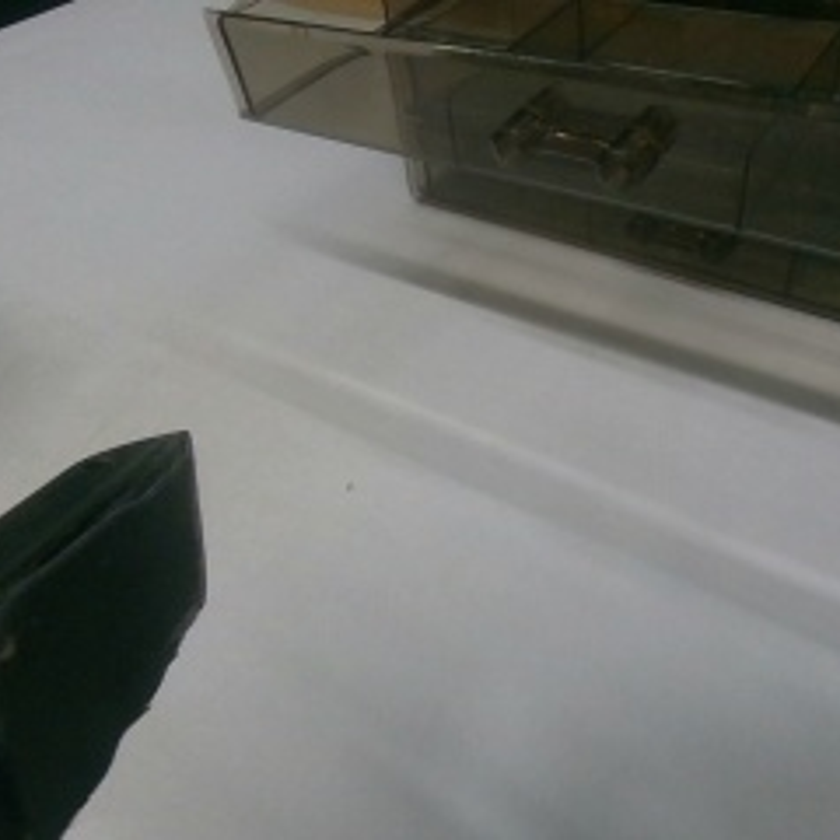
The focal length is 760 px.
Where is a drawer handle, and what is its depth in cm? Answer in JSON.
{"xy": [547, 131], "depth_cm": 16.6}
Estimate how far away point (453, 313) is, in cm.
25.7
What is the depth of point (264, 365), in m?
0.246
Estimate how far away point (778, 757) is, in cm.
14.8
